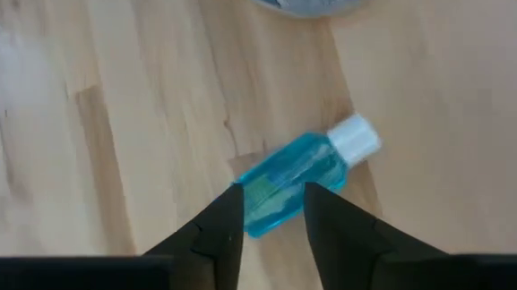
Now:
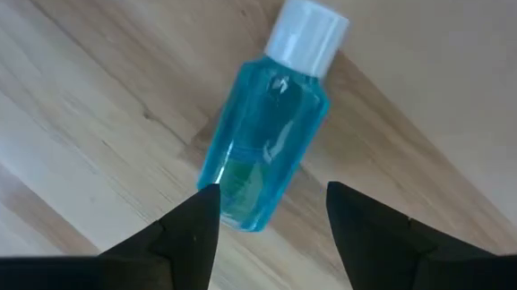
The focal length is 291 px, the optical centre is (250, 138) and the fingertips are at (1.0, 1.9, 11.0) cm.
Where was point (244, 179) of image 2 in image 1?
[268, 196]
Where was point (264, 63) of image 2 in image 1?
[321, 139]
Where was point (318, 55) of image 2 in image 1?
[354, 154]
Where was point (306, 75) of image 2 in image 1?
[342, 159]
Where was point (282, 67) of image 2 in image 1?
[331, 146]
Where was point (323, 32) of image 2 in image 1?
[363, 144]
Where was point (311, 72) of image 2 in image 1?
[345, 159]
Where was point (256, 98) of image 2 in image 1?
[304, 154]
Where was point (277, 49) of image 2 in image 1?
[333, 137]
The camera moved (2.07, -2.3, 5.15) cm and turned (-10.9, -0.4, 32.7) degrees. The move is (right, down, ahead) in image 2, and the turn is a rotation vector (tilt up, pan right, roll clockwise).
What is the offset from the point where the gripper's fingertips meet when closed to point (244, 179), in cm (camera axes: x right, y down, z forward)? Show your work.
Same point in image 1: (268, 196)
Lens distortion: small
Without the rotation = (268, 196) rotated by (10.9, 0.4, -32.7) degrees = (282, 124)
Disparity in y = 124 - 179 = -55 px
Pixels from centre = 124 - 138 = -14 px
Depth = (focal length * move down - pixels from centre * move ahead) / disparity = (291 * (-2.3) - (-14) * 5.15) / (-55) = (-669.3 - (-72.1)) / (-55) = -597.2 / (-55) = 10.9 cm
Right of the camera = (x - centre x) * depth / focal length = (244 - 250) * 10.9 / 291 = -0.2 cm
Down from the camera = (y - centre y) * depth / focal length = (179 - 138) * 10.9 / 291 = 1.5 cm
Offset = (right, down, depth) - fingertips = (-0.2, 1.5, 10.9) - (1.0, 1.9, 11.0) = (-1.2, -0.4, -0.1) cm
Between the fingers? yes
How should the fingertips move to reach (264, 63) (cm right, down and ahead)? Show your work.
Same point in image 1: (321, 139)
Lens distortion: small
Without the rotation = (321, 139) rotated by (10.9, 0.4, -32.7) degrees = (298, 45)
Disparity in x = 298 - 264 = 34 px
Pixels from centre = 298 - 250 = 48 px
Depth = (focal length * move right - pixels from centre * move ahead) / disparity = (291 * 2.07 - 48 * 5.15) / 34 = (602.37 - 247.2) / 34 = 355.17 / 34 = 10.4 cm
Right of the camera = (x - centre x) * depth / focal length = (264 - 250) * 10.4 / 291 = 0.5 cm
Down from the camera = (y - centre y) * depth / focal length = (63 - 138) * 10.4 / 291 = -2.7 cm
Offset = (right, down, depth) - fingertips = (0.5, -2.7, 10.4) - (1.0, 1.9, 11.0) = (-0.5, -4.6, -0.6) cm
Between the fingers? no
